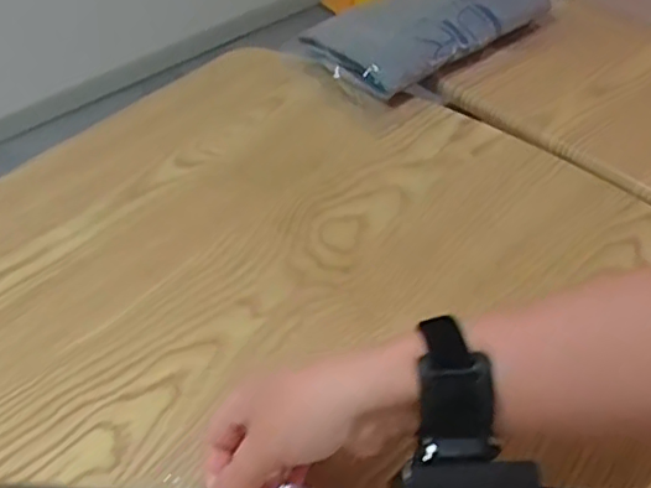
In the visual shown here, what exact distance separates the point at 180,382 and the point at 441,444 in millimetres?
205

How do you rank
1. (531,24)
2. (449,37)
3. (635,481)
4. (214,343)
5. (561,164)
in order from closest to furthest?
(635,481) < (214,343) < (561,164) < (449,37) < (531,24)

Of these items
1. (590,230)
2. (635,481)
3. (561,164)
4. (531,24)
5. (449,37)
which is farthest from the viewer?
(531,24)

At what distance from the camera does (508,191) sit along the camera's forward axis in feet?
1.859

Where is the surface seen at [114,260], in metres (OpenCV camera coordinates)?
(-0.167, 0.013, 0.554)

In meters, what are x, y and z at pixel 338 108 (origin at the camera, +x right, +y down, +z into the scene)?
(0.013, -0.136, 0.692)

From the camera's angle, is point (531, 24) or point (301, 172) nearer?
point (301, 172)

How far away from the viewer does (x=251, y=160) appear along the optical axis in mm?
638

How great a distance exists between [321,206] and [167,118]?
270 mm

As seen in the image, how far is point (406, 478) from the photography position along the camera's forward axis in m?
0.331

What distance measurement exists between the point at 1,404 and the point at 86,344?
0.215 feet

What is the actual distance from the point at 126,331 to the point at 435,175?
289 mm

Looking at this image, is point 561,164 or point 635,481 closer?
point 635,481

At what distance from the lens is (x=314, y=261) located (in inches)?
21.21

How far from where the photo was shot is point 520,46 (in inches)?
30.30

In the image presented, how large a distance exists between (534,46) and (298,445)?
600mm

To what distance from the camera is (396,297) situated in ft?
1.676

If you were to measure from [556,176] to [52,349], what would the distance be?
1.377ft

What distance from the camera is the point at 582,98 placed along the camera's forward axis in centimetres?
63.5

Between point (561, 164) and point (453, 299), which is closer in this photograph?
point (453, 299)

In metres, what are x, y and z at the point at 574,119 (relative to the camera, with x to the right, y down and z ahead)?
(0.234, -0.117, 0.640)

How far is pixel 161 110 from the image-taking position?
0.787 m

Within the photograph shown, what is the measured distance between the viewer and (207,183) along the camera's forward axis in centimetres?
61.5
